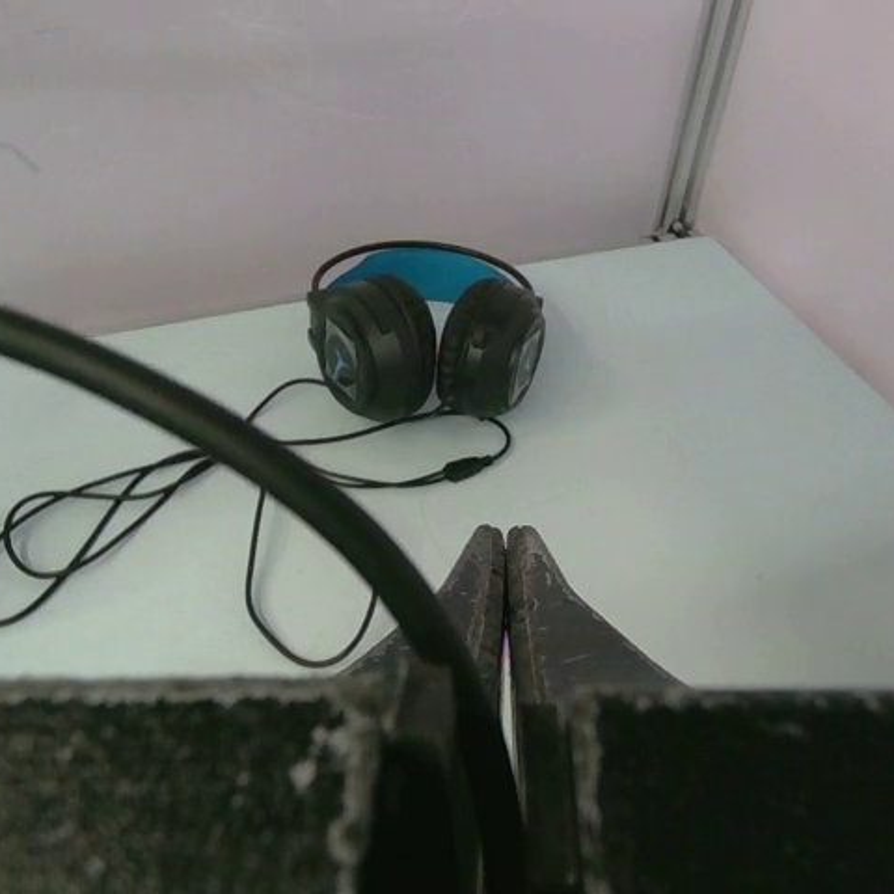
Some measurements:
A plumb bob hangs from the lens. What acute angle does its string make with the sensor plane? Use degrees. 45°
